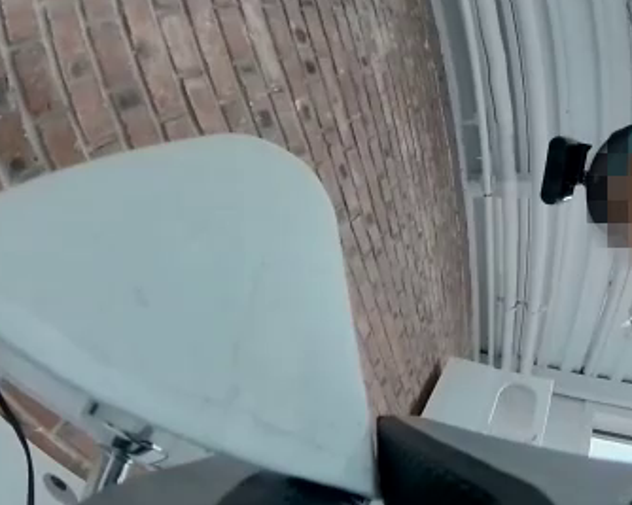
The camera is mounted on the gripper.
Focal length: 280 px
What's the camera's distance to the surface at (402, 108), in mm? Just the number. 945
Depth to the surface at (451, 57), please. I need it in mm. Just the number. 1207
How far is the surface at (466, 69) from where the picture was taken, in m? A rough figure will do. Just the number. 1.21
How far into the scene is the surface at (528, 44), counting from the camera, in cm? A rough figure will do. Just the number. 88
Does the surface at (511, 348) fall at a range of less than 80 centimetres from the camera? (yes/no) No
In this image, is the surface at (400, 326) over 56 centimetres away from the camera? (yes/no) Yes
